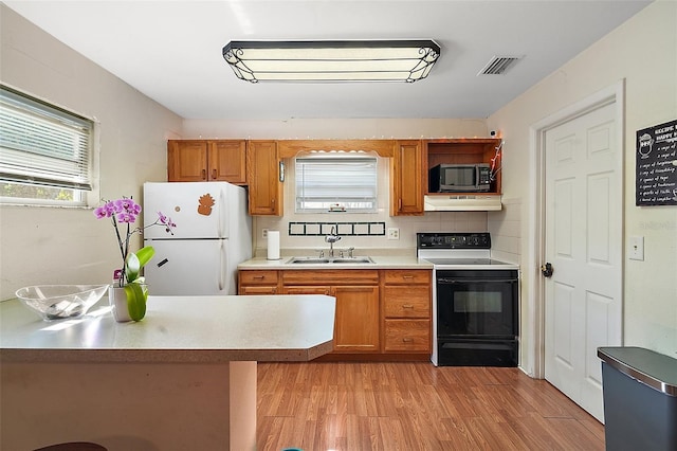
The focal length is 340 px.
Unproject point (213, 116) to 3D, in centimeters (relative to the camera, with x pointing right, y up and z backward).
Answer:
(-134, 116, -365)

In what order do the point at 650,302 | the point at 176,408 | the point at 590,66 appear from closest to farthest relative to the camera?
1. the point at 176,408
2. the point at 650,302
3. the point at 590,66

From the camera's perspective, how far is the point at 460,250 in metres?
3.65

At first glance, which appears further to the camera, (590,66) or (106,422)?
(590,66)

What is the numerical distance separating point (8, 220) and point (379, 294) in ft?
8.62

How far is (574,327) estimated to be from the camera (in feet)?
8.01

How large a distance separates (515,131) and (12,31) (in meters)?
3.61

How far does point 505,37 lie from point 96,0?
7.42ft

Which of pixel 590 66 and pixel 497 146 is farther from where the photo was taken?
pixel 497 146

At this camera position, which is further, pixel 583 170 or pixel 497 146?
pixel 497 146

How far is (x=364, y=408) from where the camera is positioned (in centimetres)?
240

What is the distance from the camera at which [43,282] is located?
6.43 ft

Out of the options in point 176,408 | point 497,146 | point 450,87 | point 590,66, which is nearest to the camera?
point 176,408

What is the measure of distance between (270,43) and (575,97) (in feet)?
6.76

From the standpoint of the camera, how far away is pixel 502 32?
201 centimetres

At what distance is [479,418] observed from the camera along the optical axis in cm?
227

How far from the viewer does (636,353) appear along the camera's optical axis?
1691mm

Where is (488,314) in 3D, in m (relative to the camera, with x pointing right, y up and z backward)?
(1.36, -0.81, -3.09)

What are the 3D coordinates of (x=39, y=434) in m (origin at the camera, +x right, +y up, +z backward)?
(-1.11, -0.78, -1.27)

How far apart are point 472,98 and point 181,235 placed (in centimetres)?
285

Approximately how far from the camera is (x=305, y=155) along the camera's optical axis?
3756mm

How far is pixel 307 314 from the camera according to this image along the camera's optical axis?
146 centimetres

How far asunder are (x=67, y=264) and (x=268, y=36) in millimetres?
1872
